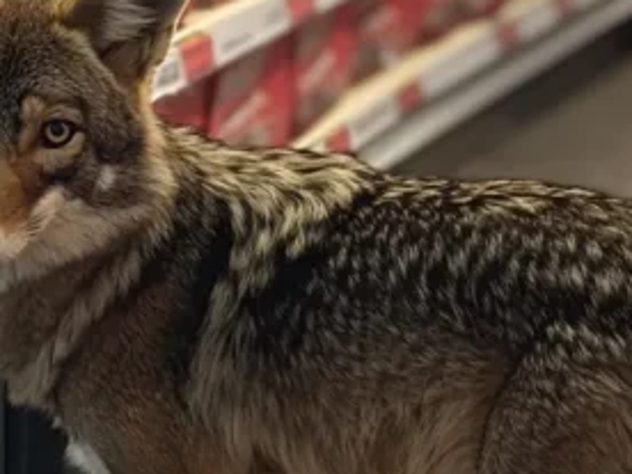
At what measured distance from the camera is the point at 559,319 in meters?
2.20

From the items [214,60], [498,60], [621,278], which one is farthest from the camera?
[498,60]

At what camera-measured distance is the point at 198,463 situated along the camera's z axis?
233 cm

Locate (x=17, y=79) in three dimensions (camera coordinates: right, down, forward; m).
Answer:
(-0.30, -0.16, 2.17)

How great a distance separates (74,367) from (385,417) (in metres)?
0.34

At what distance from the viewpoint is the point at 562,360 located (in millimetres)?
2177

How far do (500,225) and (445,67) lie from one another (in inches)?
97.3

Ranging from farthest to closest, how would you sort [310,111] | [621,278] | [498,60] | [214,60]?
[498,60]
[310,111]
[214,60]
[621,278]

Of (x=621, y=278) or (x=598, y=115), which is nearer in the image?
(x=621, y=278)

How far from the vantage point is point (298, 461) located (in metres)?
2.35

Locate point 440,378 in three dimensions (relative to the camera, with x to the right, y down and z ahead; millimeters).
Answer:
(130, 148, 2253)

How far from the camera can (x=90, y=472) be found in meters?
2.40

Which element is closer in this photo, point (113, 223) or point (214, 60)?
point (113, 223)

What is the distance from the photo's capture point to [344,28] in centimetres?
434

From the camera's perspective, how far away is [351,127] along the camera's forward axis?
13.8ft

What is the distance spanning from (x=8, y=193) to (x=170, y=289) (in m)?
0.28

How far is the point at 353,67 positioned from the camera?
14.7 feet

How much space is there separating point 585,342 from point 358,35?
2377 millimetres

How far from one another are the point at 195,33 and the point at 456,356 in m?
1.25

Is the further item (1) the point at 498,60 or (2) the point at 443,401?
(1) the point at 498,60

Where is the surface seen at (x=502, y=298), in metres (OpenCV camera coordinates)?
(0.19, 0.06, 2.23)

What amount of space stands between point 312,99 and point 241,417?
6.25 ft

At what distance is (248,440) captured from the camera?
7.68ft
